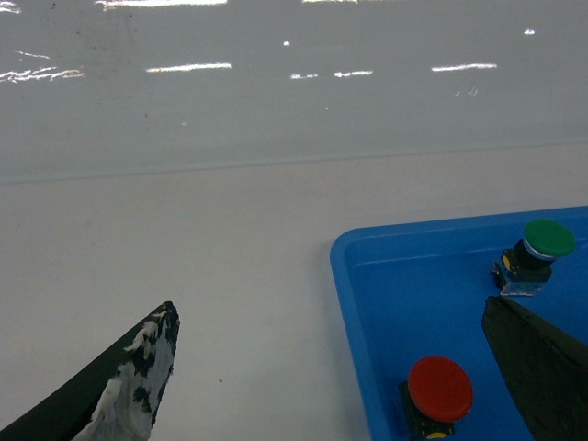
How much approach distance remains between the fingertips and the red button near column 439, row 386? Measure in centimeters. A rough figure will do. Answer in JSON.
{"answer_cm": 7}
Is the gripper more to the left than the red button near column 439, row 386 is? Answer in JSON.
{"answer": true}
